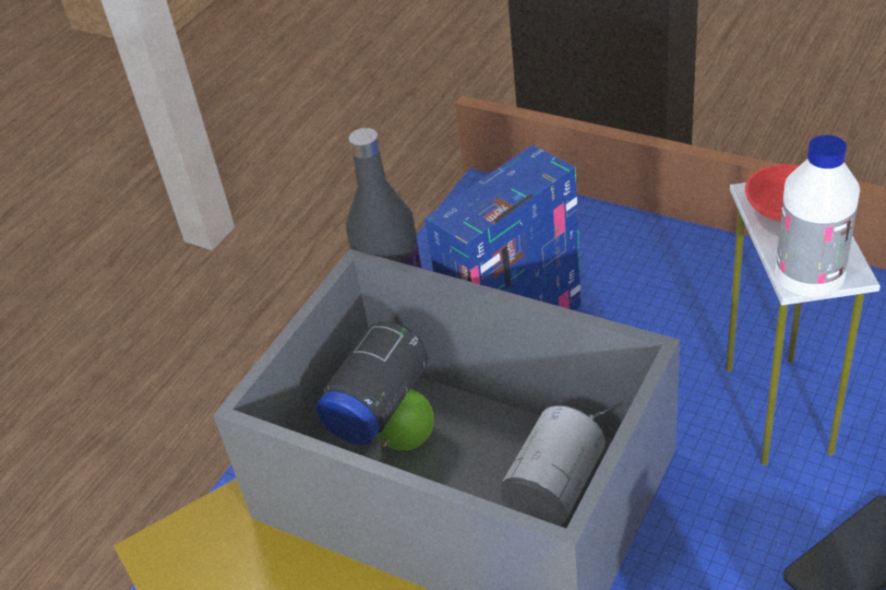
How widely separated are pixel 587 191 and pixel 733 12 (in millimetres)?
2099

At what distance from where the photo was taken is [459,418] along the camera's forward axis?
1.326m

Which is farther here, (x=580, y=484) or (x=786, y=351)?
(x=786, y=351)

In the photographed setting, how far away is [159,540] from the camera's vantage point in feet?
4.109

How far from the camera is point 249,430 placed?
3.704 feet

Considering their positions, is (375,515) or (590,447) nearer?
(375,515)

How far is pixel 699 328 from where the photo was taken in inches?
54.76

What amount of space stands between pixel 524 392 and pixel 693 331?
0.762 feet

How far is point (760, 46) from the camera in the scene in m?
3.310

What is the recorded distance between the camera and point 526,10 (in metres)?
2.249

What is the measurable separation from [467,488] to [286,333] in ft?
0.832

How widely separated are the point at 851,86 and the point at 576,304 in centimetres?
201.4

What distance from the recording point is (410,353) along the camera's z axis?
1.232 meters

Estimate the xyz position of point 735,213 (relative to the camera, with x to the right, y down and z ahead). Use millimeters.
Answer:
(368, -103, 1485)

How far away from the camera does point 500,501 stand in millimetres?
1237

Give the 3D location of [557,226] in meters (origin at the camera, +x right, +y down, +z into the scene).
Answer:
(0.129, -0.077, 1.322)

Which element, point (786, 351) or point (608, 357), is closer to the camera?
point (608, 357)
